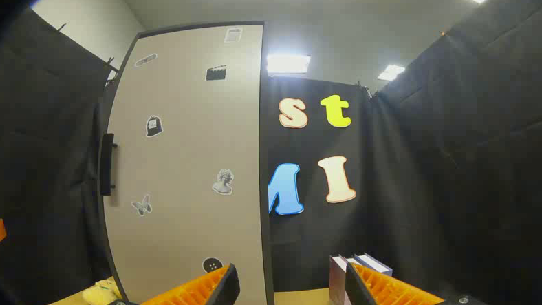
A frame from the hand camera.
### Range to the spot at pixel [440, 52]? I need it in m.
0.60

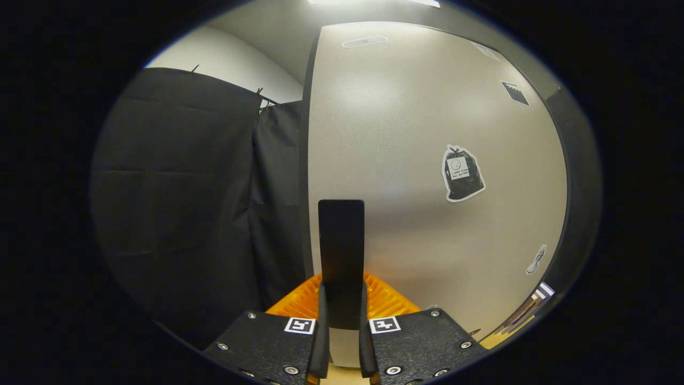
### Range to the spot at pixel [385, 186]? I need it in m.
0.14

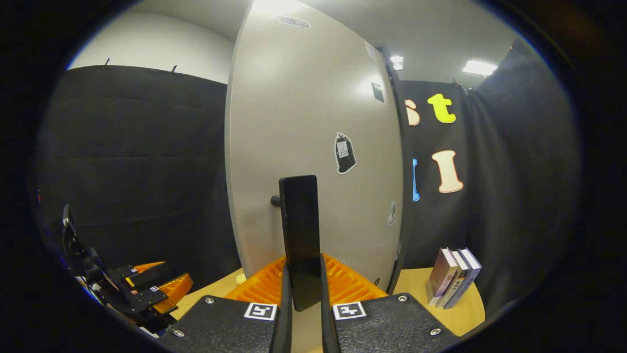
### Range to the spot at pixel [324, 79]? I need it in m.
0.20

